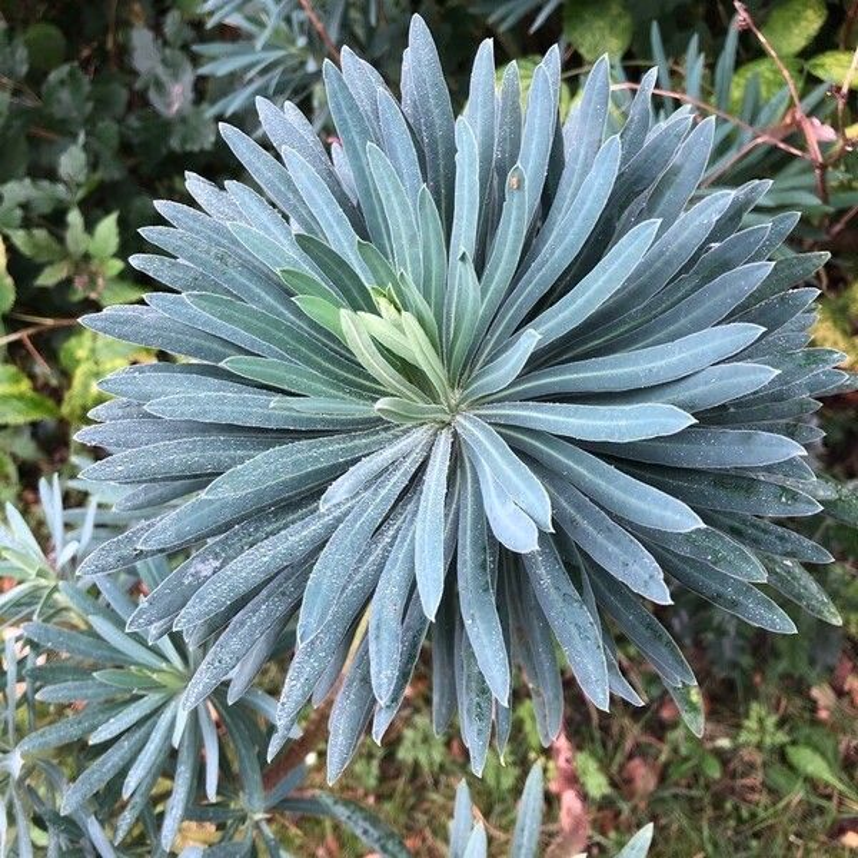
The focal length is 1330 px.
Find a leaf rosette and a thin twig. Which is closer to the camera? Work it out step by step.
Leaf rosette: at (464, 401), depth ≈ 34.8 cm
Thin twig: at (725, 116), depth ≈ 41.8 cm
Comparison: 34.8 < 41.8
Closer: leaf rosette
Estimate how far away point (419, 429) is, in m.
0.351
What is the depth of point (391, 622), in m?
0.330
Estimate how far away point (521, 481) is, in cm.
32.0
